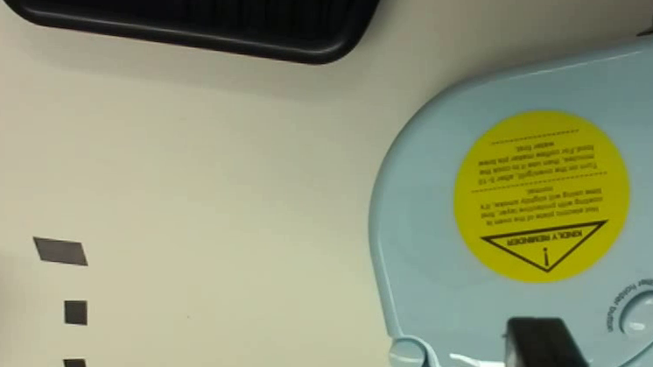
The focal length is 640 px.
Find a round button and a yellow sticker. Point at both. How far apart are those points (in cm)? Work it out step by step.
Round button: pixel (642, 314), depth ≈ 24.8 cm
Yellow sticker: pixel (541, 187), depth ≈ 23.7 cm
Gap across the image ≈ 6.3 cm
Depth gap = 24.8 - 23.7 = 1.1 cm
Total distance = √(gap across the image² + depth gap²) = √(6.3² + 1.1²) = 6.4 cm
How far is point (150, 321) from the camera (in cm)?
49.7
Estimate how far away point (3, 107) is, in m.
0.454
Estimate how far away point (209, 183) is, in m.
0.462
